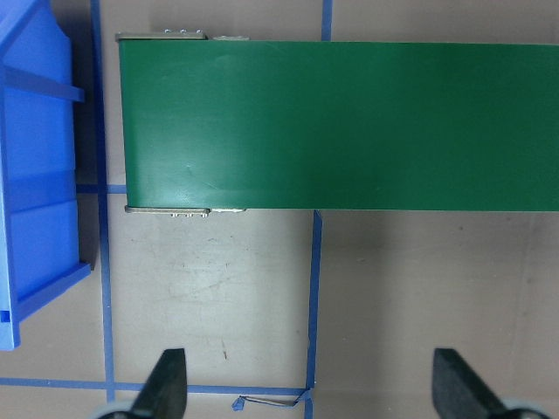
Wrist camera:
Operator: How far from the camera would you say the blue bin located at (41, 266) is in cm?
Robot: 38.3 cm
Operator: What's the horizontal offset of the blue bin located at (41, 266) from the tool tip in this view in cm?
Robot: left: 24.2 cm
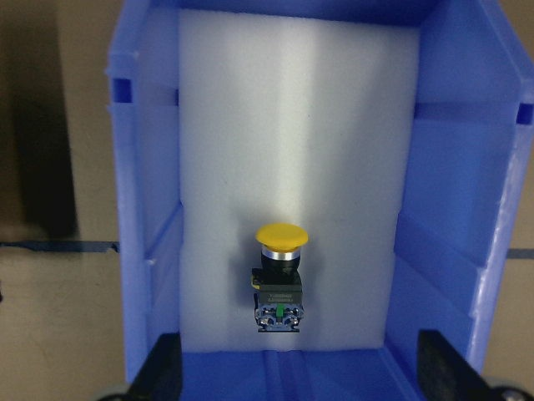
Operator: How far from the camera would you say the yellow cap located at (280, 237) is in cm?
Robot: 31.6 cm
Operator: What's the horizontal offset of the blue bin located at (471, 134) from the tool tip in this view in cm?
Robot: right: 12.3 cm
